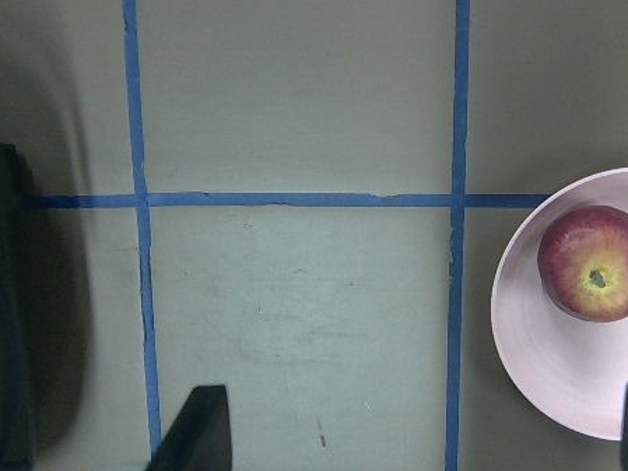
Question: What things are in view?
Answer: A reddish apple, a pale pink dish, a light surface with blue tape lines, and dark objects at the edges.

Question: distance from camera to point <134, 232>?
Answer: 520 millimetres.

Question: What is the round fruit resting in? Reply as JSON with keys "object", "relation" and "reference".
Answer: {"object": "apple", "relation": "in", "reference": "pale pink dish"}

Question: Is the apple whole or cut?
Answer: Whole

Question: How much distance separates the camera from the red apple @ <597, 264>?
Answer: 395 millimetres.

